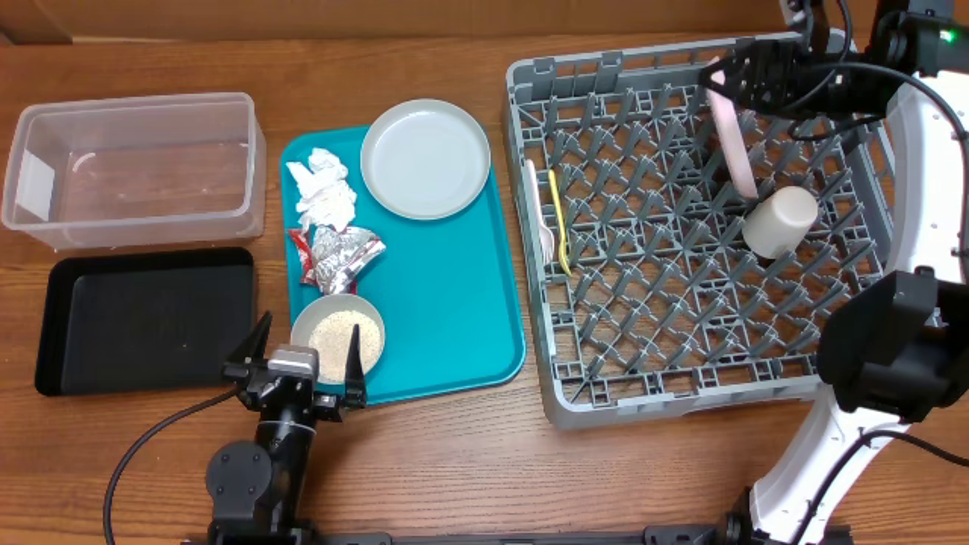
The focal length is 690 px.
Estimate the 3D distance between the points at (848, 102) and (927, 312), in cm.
26.7
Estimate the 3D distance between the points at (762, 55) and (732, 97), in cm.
5.0
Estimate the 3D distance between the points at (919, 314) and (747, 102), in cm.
29.4
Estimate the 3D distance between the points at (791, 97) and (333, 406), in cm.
54.5
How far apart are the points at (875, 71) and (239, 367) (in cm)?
64.4
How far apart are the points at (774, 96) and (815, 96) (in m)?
0.04
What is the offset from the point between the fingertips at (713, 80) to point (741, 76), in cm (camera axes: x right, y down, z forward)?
3.4, -0.8, 1.1
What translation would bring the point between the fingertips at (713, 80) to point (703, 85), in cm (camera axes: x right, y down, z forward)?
-2.1, 1.3, -3.0
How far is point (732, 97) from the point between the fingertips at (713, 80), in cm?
6.8
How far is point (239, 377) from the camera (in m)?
0.70
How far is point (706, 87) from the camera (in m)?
0.73
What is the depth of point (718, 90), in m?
0.72
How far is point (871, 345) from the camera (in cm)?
50.2
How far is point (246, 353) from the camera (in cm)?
70.5
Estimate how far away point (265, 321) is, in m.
0.74
